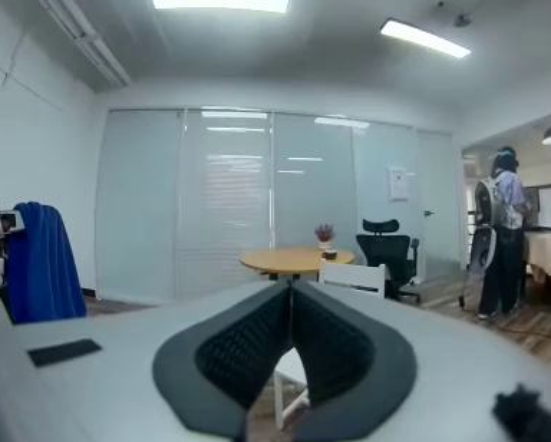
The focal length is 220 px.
What is the distance between the camera and the chair at (352, 274)? No need to be exact.

1.1 metres

Which of the surface at (474, 144) or the surface at (408, 263) is the shorter distance from the camera?

The surface at (408, 263)

Depth of the surface at (310, 218) from the viewer? No need to be exact.

2.6 metres

